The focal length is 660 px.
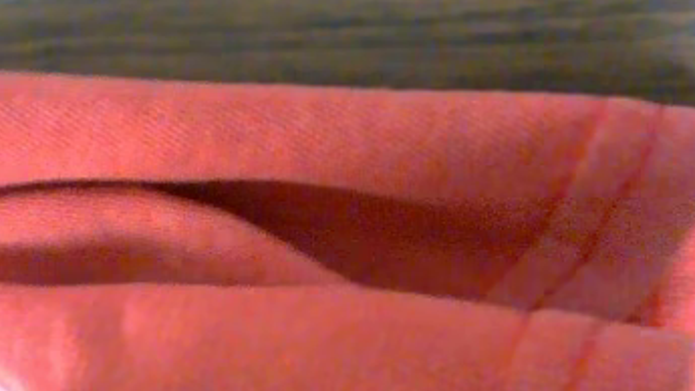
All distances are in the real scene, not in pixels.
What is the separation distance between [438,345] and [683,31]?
55mm

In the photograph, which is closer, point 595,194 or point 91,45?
point 595,194

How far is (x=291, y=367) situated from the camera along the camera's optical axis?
0.278ft

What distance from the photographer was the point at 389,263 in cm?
9.7

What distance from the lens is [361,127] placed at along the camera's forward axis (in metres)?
0.092

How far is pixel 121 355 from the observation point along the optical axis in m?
0.091

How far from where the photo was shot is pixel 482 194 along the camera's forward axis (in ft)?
0.298

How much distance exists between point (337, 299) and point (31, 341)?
1.91 inches

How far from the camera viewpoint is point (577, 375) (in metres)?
0.075

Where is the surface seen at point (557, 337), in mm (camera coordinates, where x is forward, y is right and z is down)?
(78, 24, 16)

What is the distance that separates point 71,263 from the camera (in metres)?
0.101

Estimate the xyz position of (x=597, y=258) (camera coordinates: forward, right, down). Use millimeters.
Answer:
(90, 33, 8)

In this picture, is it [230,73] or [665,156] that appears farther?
[230,73]

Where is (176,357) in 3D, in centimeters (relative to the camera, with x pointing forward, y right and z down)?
(8.9, -2.4, 2.3)

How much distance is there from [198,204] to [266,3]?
0.035m

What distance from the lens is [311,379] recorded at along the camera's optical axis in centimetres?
8.3

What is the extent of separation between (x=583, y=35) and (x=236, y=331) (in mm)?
64

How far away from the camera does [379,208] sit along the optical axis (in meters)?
0.094

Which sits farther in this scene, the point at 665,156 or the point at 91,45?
the point at 91,45

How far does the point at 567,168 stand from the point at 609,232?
0.010 metres
